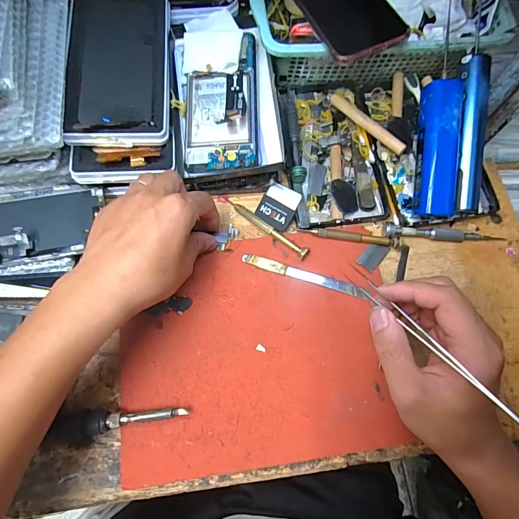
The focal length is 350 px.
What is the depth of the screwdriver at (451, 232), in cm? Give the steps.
Opposite edges: (383, 229), (506, 239)
Actual size across the view ≈ 12.7 cm
Size in pixels = sqrt((506 - 383)^2 + (239 - 229)^2) = 123 px
Depth = focal length * actual size / size in pixels = 350 * 12.7 / 123 = 36.1 cm
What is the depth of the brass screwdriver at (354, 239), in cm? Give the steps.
Opposite edges: (296, 230), (399, 245)
Actual size across the view ≈ 10.6 cm
Size in pixels = sqrt((399 - 296)^2 + (245 - 230)^2) = 104 px
Depth = focal length * actual size / size in pixels = 350 * 10.6 / 104 = 35.7 cm
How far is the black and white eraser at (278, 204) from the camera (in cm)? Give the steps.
Opposite edges: (289, 188), (269, 225)
Actual size across the view ≈ 4.3 cm
Size in pixels = sqrt((289 - 269)^2 + (225 - 188)^2) = 42 px
Depth = focal length * actual size / size in pixels = 350 * 4.3 / 42 = 35.8 cm
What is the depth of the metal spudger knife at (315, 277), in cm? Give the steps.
Opposite edges: (241, 258), (371, 296)
Actual size across the view ≈ 13.2 cm
Size in pixels = sqrt((371 - 241)^2 + (296 - 258)^2) = 135 px
Depth = focal length * actual size / size in pixels = 350 * 13.2 / 135 = 34.2 cm
